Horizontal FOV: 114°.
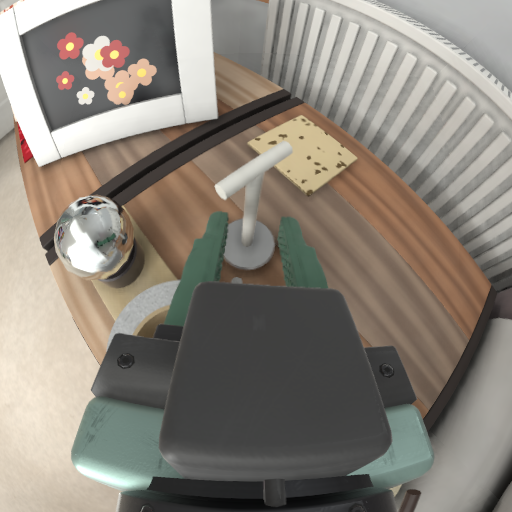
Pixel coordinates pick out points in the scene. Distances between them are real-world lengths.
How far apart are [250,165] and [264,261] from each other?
0.110 meters

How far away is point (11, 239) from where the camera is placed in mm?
707

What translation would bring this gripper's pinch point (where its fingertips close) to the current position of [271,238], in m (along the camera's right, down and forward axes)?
(0.016, 0.004, 0.070)

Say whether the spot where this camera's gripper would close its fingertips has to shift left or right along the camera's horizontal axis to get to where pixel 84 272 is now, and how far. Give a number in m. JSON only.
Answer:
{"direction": "left", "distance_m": 0.118}

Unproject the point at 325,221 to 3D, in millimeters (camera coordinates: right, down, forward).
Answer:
(72, -36, 259)

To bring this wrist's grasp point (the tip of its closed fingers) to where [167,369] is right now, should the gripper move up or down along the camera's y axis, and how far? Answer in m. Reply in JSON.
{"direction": "down", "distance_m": 0.047}

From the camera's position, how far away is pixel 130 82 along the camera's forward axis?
0.231m

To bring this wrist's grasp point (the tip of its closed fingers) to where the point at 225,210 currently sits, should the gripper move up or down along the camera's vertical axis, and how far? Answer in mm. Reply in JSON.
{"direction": "up", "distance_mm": 26}

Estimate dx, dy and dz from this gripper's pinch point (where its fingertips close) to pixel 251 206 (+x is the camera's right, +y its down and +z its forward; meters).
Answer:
(-0.001, -0.013, 0.002)

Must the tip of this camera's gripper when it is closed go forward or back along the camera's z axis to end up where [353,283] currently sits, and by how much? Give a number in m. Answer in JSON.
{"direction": "forward", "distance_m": 0.069}

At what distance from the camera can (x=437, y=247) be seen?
0.860 ft

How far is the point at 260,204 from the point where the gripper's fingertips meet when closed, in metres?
0.098

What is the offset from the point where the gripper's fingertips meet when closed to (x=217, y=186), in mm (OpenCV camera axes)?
(-18, -16, -38)

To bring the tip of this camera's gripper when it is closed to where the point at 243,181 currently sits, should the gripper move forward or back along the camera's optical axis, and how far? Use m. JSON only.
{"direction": "back", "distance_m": 0.035}

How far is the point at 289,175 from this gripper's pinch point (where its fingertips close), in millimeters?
130

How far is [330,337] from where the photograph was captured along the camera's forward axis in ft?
0.133

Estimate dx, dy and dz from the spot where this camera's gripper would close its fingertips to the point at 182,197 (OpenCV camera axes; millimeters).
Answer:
(-75, -41, 88)

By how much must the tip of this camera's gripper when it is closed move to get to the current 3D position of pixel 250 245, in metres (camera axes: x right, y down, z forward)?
(-0.003, 0.010, 0.065)
